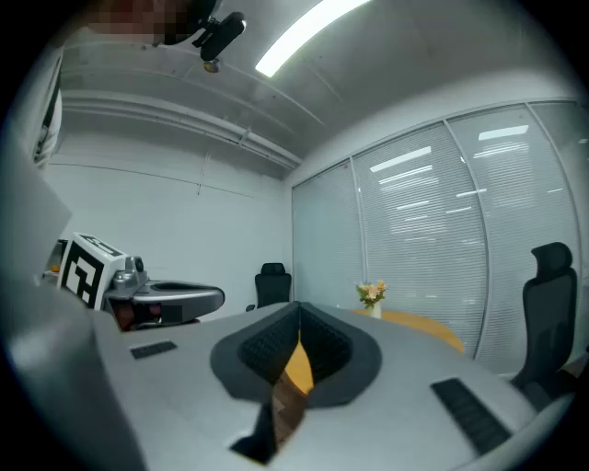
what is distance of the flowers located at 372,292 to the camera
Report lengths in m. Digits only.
0.73
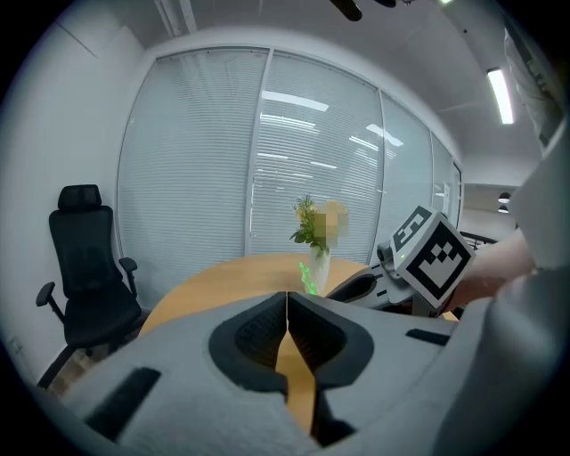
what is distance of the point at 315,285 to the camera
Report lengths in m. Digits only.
0.37
